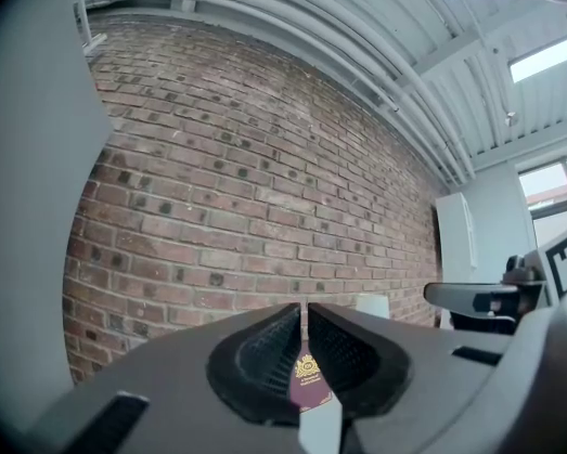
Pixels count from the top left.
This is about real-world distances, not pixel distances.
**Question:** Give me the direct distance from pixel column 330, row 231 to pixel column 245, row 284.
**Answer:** 38.0 cm.

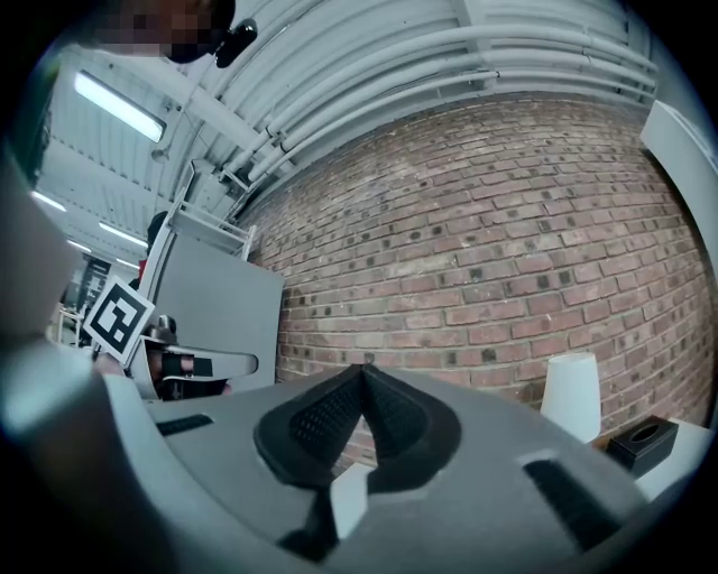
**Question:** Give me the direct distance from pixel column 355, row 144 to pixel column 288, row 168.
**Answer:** 81.6 cm.

